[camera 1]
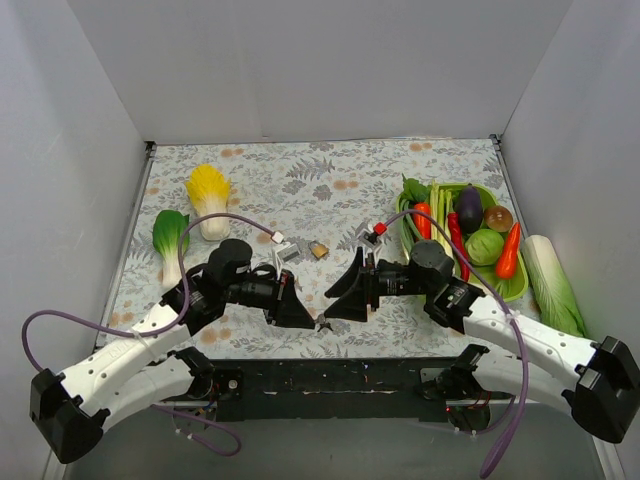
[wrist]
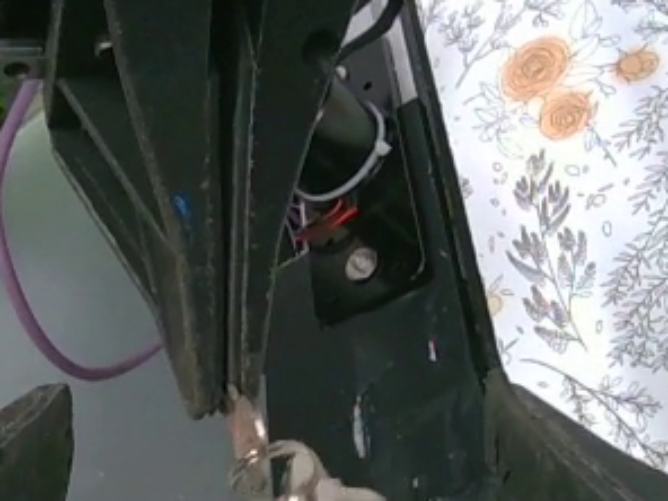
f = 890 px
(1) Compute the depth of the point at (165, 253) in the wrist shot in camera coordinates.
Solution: 7.2 inches
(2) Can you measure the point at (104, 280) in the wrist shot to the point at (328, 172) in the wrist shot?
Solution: 9.0 inches
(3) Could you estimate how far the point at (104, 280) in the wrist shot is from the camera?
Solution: 24.9 inches
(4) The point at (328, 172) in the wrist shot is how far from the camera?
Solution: 19.1 inches
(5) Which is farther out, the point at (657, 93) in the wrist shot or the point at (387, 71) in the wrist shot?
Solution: the point at (387, 71) in the wrist shot
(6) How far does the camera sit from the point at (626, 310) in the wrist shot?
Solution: 14.6 inches
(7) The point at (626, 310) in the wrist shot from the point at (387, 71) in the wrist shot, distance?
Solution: 9.1 inches
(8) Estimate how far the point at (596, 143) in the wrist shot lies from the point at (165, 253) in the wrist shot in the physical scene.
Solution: 11.5 inches
